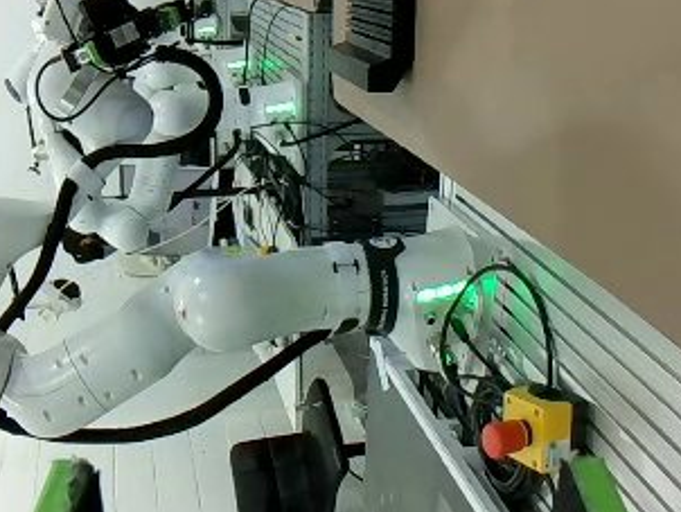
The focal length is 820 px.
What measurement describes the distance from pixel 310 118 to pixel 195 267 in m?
1.18

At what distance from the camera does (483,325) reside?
1.04m

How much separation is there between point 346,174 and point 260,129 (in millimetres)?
284

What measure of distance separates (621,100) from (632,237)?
86 mm

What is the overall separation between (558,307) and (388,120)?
0.940 ft

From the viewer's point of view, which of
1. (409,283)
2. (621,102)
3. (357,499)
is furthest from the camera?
(357,499)

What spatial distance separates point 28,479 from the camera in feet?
12.26

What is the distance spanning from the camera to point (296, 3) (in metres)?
2.06

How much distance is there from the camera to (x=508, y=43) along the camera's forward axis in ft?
2.05

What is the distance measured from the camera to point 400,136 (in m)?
0.90

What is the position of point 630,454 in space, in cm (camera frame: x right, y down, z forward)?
(28.4, 19.3, 74.4)

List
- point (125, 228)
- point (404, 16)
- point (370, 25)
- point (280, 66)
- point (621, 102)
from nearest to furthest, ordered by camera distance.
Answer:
point (621, 102)
point (404, 16)
point (370, 25)
point (125, 228)
point (280, 66)

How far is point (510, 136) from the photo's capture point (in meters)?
0.64

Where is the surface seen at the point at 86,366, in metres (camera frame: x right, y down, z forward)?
(-0.312, 0.137, 0.962)

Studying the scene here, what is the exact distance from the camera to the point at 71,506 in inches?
4.95

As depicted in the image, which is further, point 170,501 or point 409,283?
point 170,501

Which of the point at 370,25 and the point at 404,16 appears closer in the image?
the point at 404,16

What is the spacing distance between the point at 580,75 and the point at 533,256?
0.41m

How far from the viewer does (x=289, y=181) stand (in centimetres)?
223.5

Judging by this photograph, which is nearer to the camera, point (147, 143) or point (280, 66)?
point (147, 143)

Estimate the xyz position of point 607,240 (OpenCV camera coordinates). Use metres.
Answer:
(0.176, -0.010, 0.515)

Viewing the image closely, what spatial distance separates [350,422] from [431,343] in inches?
89.16

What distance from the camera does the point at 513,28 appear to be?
61.2 centimetres
